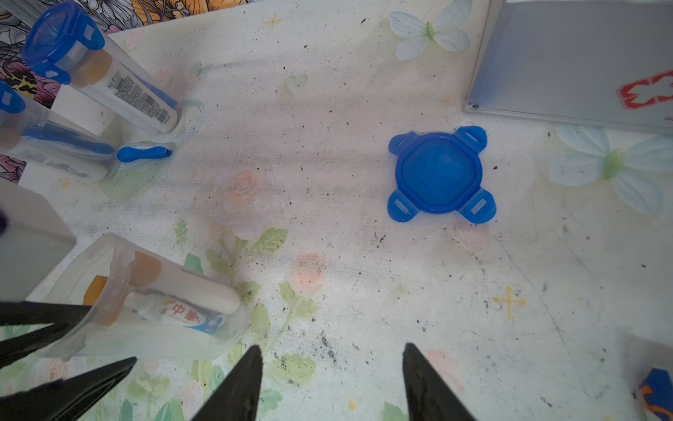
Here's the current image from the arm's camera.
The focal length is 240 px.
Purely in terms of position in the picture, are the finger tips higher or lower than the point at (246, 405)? higher
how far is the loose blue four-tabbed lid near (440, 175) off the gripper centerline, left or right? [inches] 4.6 in to the right
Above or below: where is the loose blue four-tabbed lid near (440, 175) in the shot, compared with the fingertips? above
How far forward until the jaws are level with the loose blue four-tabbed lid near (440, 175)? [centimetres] 18.4 cm
